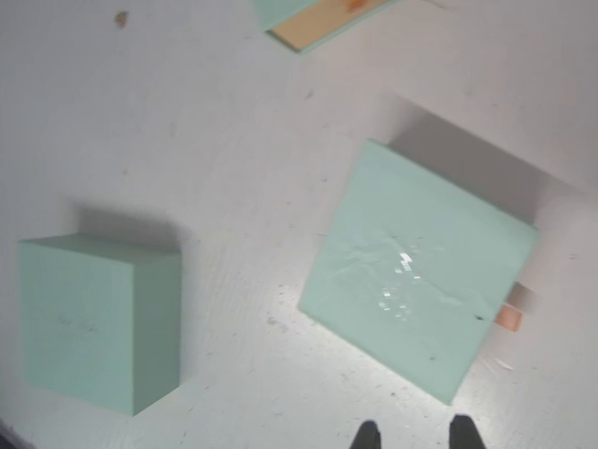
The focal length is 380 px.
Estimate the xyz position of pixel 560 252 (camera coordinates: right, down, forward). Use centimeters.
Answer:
(13.6, 1.4, 17.3)

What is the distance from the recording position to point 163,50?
26.1cm

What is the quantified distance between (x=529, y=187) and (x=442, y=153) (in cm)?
4.8

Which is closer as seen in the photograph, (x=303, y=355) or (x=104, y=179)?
(x=303, y=355)

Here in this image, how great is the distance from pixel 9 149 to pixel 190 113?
0.530 ft

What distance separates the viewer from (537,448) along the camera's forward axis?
0.613 feet

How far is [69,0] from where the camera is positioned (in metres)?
0.290

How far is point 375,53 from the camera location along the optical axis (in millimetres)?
203

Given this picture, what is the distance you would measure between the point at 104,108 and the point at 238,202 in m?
0.117

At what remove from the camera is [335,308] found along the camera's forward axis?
0.193 m

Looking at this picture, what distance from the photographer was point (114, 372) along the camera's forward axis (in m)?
0.263

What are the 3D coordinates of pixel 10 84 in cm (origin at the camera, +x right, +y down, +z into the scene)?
(-20.3, -9.6, 32.3)

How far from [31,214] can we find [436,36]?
312mm

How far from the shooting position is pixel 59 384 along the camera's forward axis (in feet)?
0.921

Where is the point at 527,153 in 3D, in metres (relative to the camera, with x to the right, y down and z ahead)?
(0.119, -0.034, 0.175)

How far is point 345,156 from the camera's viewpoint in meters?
0.216

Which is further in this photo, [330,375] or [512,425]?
[330,375]

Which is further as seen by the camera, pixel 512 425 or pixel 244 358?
pixel 244 358

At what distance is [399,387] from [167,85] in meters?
0.228

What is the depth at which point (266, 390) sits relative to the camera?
0.255 m

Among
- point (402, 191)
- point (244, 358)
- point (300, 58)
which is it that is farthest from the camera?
point (244, 358)

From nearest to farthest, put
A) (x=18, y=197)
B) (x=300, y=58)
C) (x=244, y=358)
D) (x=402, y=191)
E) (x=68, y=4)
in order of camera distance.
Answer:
(x=402, y=191)
(x=300, y=58)
(x=244, y=358)
(x=68, y=4)
(x=18, y=197)

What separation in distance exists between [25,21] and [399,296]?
12.54 inches
